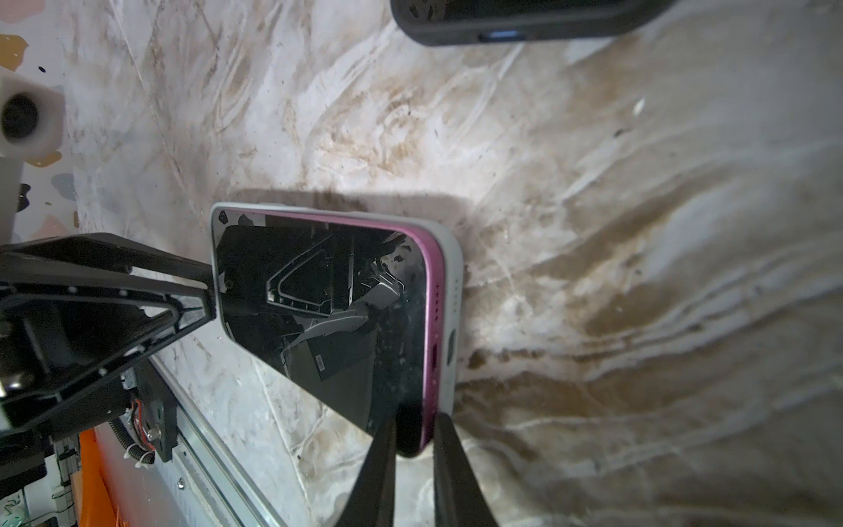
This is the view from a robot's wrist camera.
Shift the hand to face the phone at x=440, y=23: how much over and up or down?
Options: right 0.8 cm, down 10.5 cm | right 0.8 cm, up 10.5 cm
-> right 0.8 cm, up 10.5 cm
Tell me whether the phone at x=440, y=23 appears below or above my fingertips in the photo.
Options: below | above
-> above
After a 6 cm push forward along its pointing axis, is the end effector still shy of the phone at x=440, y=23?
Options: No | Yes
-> No
